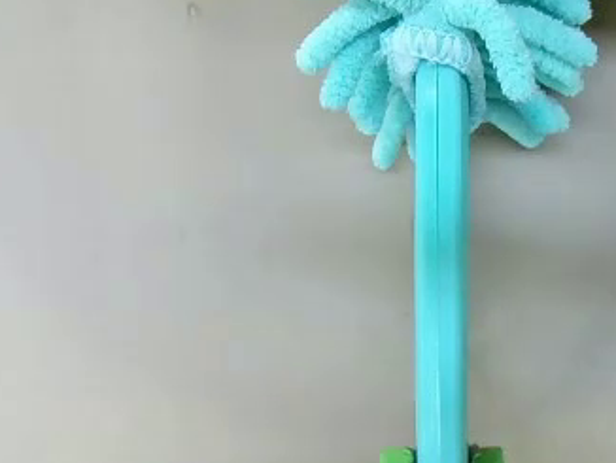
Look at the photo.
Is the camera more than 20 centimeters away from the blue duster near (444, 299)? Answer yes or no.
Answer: No
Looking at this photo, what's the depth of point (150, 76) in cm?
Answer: Roughly 23.5 centimeters
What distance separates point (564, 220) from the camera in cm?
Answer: Roughly 18.8 centimeters
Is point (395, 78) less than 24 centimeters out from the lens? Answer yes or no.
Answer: Yes
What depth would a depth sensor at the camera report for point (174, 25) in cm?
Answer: Roughly 23.4 centimeters
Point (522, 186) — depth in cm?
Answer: Roughly 19.2 centimeters
